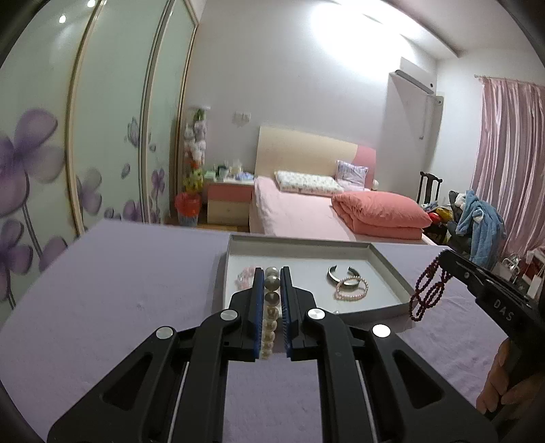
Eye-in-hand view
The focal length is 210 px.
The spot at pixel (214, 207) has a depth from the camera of two hundred three centimetres.
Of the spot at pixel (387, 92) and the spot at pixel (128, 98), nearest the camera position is the spot at pixel (128, 98).
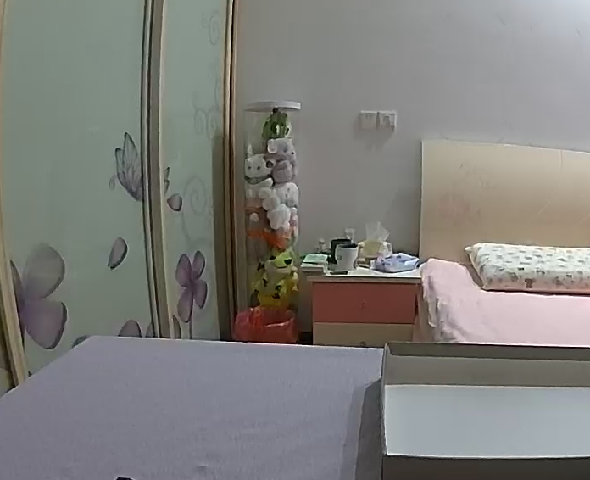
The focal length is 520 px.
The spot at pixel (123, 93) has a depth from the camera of one hundred forty-three centimetres.
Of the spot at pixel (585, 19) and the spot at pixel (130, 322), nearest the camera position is the spot at pixel (130, 322).
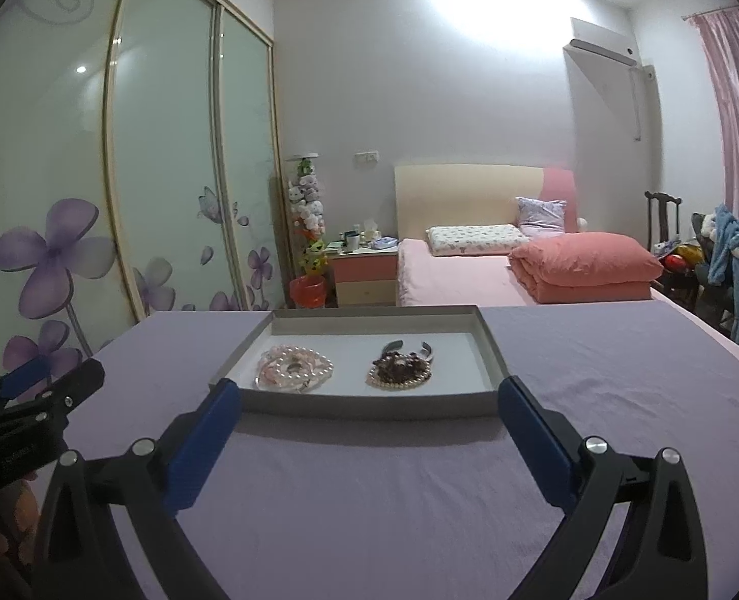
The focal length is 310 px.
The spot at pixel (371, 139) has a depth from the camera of two hundred ten centimetres.
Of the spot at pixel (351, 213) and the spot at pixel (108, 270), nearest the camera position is the spot at pixel (108, 270).
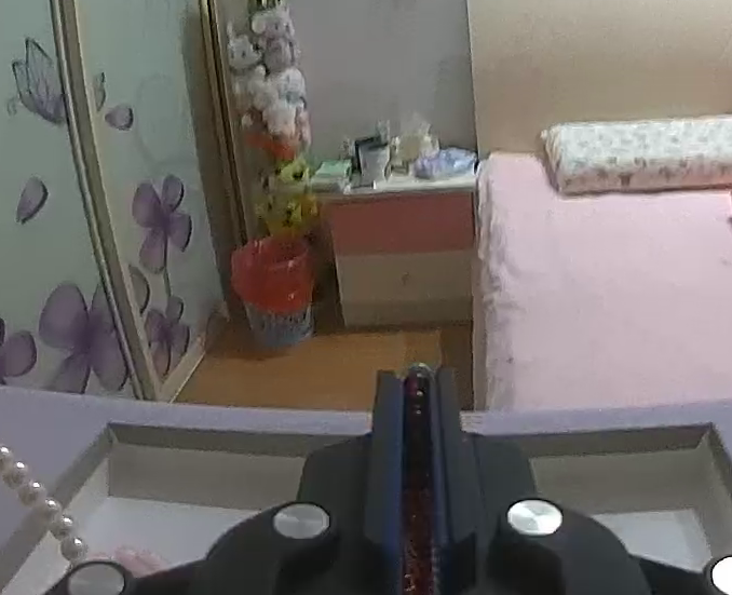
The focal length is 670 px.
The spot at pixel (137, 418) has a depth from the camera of forty-two centimetres.
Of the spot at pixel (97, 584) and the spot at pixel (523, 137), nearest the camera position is the spot at pixel (97, 584).
